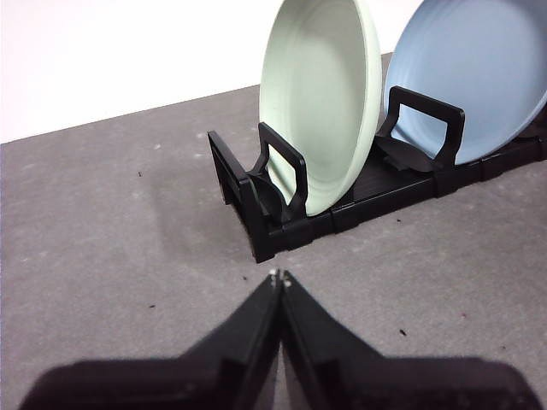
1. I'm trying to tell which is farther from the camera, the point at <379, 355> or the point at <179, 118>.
point at <179, 118>
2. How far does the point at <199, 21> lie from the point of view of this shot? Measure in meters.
0.693
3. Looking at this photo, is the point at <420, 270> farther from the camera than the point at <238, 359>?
yep
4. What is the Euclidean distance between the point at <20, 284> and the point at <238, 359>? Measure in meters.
0.343
